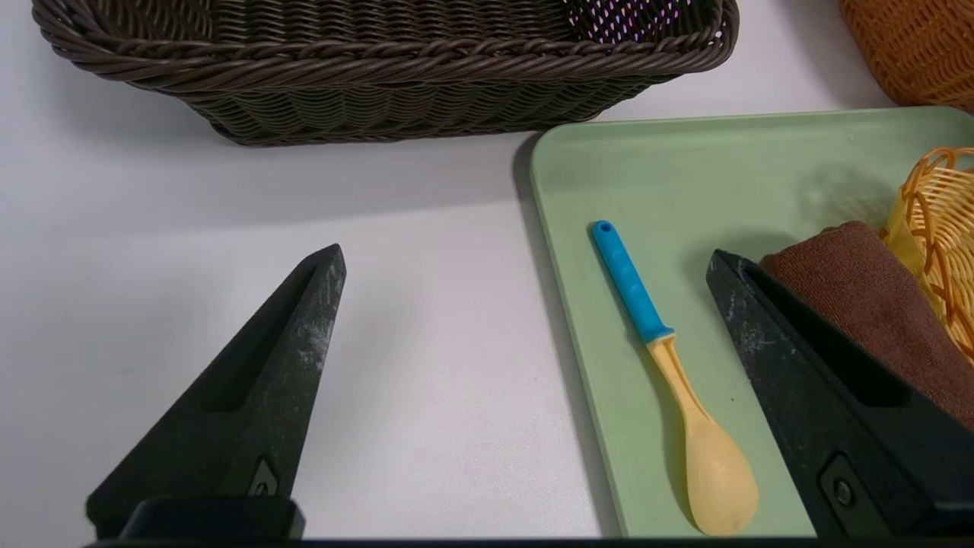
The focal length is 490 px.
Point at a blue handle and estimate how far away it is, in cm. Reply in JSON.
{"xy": [617, 259], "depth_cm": 28.2}
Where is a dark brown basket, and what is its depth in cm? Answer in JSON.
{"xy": [299, 71], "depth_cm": 18.3}
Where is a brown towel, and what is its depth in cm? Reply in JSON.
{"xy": [840, 269], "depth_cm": 24.6}
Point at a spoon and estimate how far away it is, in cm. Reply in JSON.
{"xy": [721, 485], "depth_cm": 24.5}
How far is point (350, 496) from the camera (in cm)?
22.4
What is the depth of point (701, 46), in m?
0.235
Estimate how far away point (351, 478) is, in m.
0.227
